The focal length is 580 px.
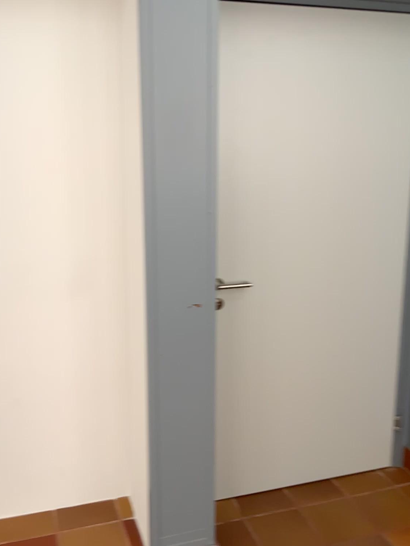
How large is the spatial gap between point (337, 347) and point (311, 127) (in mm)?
1011

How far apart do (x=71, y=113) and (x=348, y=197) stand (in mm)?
1229

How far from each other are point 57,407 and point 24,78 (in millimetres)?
1256

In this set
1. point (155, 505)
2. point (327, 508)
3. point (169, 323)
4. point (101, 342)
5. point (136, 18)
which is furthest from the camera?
point (327, 508)

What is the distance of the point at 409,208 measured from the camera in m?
2.61

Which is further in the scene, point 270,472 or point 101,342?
point 270,472

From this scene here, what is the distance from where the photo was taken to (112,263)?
2223mm

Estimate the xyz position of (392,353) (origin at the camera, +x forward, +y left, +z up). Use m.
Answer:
(2.79, -0.90, -0.38)

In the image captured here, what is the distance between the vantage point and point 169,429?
2.03m

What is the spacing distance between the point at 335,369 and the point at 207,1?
5.58 feet

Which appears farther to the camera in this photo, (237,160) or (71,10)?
(237,160)

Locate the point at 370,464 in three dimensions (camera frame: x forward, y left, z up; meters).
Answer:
(2.89, -0.81, -0.94)

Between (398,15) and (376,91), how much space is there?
32cm

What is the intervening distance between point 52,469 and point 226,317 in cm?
93

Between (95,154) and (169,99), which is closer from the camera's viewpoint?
(169,99)

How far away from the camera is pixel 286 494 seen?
2669 mm

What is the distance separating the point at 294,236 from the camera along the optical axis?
248 centimetres

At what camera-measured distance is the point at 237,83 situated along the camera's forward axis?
224cm

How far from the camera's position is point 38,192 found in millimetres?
2086

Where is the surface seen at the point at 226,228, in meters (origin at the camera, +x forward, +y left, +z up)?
(2.36, -0.09, 0.18)

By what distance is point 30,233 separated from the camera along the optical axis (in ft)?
6.92

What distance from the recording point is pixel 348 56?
236 cm

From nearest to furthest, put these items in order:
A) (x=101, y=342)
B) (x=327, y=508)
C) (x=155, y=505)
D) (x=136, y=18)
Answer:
1. (x=136, y=18)
2. (x=155, y=505)
3. (x=101, y=342)
4. (x=327, y=508)
